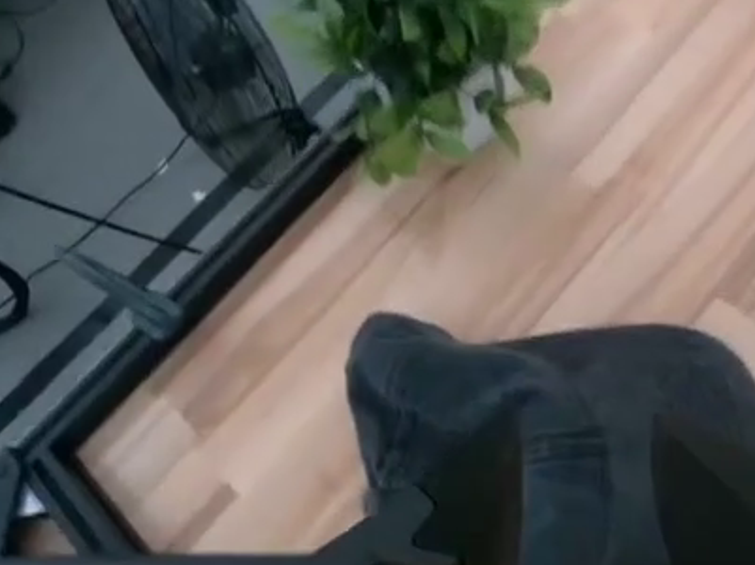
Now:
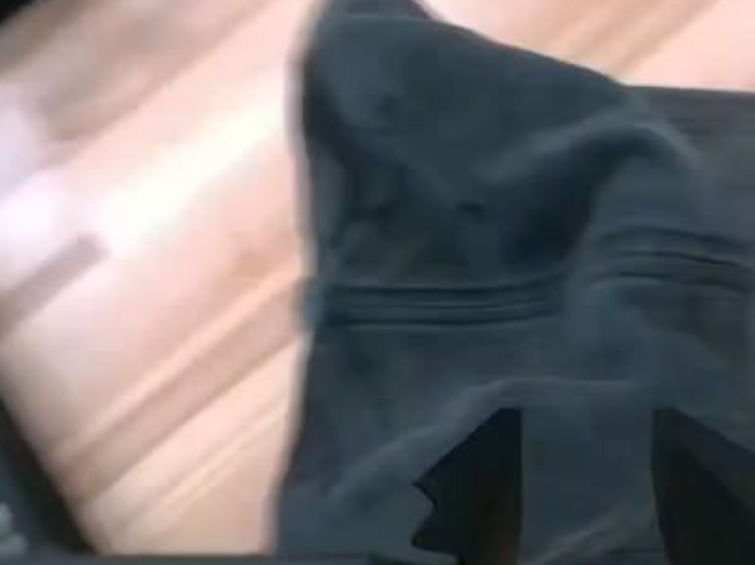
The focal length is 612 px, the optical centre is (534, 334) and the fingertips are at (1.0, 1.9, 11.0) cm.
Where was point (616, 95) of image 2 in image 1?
[521, 364]
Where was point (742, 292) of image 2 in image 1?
[602, 456]
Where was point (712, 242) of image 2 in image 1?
[580, 438]
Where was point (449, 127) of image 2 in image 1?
[434, 398]
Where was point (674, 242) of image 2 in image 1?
[560, 442]
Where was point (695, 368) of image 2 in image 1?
[584, 509]
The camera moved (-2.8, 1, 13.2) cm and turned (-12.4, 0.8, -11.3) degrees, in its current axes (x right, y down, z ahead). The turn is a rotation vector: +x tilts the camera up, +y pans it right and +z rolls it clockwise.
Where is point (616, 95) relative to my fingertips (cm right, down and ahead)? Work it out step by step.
Match in image 1: (521, 364)
Lens distortion: small
Without the rotation = (521, 364) rotated by (12.4, -0.8, 11.3) degrees = (520, 227)
Parallax in y = 227 − 95 = 132 px
Pixels from centre = 227 − 334 = -107 px
Depth = (focal length × move down − pixels from centre × move ahead) / parallax = (612 × 1 − (-107) × 13.2) / 132 = (612 − (-1412.4)) / 132 = 2024.4 / 132 = 15.3 cm
Right of the camera = (x − centre x) × depth / focal length = (616 − 534) × 15.3 / 612 = 2.1 cm
Down from the camera = (y − centre y) × depth / focal length = (95 − 334) × 15.3 / 612 = -6.0 cm
Offset = (right, down, depth) − fingertips = (2.1, -6.0, 15.3) − (1.0, 1.9, 11.0) = (1.1, -7.9, 4.3) cm
Is that point where the fingertips would close? no
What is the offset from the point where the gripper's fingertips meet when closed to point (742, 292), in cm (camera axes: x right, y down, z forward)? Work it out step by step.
Match in image 1: (602, 456)
Lens distortion: small
Without the rotation = (602, 456) rotated by (12.4, -0.8, 11.3) degrees = (580, 333)
Parallax in x = 580 − 742 = -162 px
Pixels from centre = 580 − 534 = 46 px
Depth = (focal length × move right − pixels from centre × move ahead) / parallax = (612 × (-2.8) − 46 × 13.2) / (-162) = (-1713.6 − 607.2) / (-162) = -2320.8 / (-162) = 14.3 cm
Right of the camera = (x − centre x) × depth / focal length = (742 − 534) × 14.3 / 612 = 4.9 cm
Down from the camera = (y − centre y) × depth / focal length = (292 − 334) × 14.3 / 612 = -1.0 cm
Offset = (right, down, depth) − fingertips = (4.9, -1.0, 14.3) − (1.0, 1.9, 11.0) = (3.9, -2.9, 3.3) cm
Is that point where the fingertips would close? no
